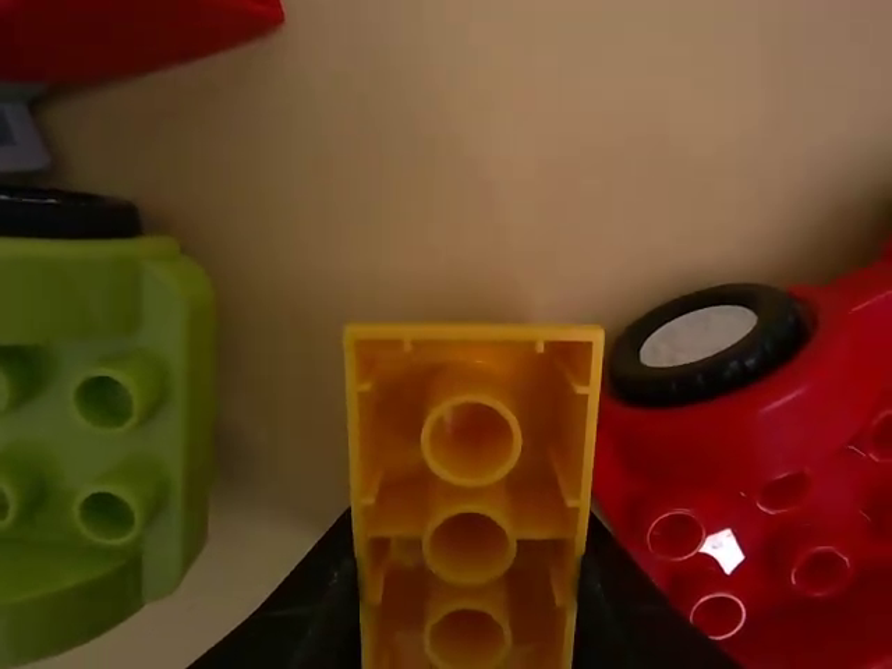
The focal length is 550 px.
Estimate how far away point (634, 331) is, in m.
0.09
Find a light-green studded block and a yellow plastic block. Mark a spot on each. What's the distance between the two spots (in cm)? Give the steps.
Light-green studded block: at (119, 399), depth ≈ 7.4 cm
Yellow plastic block: at (468, 475), depth ≈ 7.0 cm
Offset in the image plane ≈ 4.9 cm
Depth offset = 7.4 − 7.0 = 0.4 cm
Total distance = √(offset in the image plane² + depth offset²) = √(4.9² + 0.4²) = 4.9 cm
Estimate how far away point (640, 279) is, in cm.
9.2
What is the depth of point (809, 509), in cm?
7.7
